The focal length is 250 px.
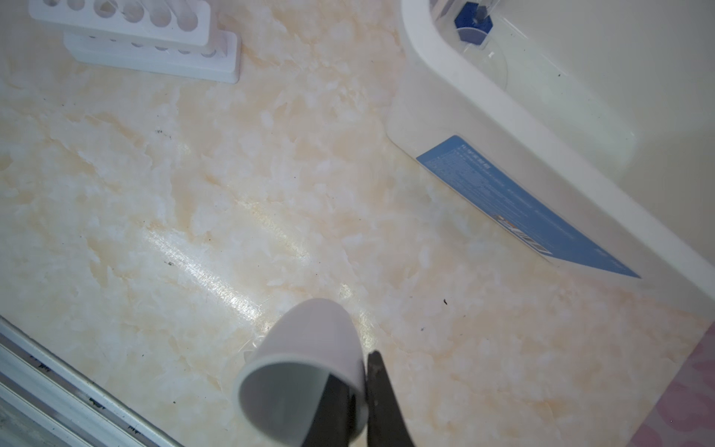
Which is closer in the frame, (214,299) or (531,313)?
(214,299)

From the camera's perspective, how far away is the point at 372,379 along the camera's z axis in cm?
7.8

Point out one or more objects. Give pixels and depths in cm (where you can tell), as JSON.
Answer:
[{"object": "tiny blue-based cylinder", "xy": [470, 19], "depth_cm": 28.0}, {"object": "tilted small white cup", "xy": [305, 372]}]

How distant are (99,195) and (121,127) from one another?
7.0 centimetres

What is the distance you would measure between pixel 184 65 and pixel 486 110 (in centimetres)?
28.1

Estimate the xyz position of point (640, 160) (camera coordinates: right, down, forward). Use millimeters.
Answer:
(341, -71, 299)

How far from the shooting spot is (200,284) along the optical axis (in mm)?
271

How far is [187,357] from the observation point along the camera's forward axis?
273 millimetres

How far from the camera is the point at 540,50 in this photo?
0.294 m

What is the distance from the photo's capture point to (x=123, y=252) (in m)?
0.263

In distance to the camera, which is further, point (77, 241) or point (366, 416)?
point (77, 241)

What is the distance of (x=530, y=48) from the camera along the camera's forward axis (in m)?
0.294

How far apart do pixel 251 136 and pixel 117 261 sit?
0.186 metres

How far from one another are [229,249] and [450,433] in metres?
0.333

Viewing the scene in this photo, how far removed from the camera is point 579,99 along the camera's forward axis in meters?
0.303

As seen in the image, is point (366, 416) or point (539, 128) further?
point (539, 128)

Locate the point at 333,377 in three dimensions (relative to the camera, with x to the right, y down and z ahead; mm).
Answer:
(-7, 46, 80)

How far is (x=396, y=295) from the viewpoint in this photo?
293 mm
